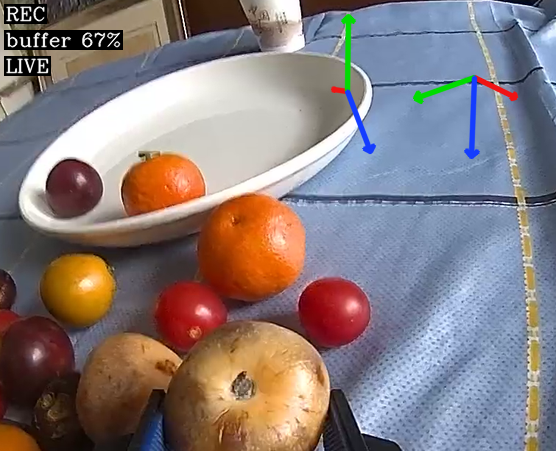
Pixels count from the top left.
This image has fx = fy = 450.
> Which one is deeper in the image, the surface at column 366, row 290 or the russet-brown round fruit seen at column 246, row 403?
surface at column 366, row 290
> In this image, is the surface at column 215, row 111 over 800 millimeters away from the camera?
no
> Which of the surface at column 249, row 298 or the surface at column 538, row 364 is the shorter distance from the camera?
surface at column 538, row 364
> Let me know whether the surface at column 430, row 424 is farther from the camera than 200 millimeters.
no
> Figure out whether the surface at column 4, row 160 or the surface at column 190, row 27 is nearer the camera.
surface at column 4, row 160
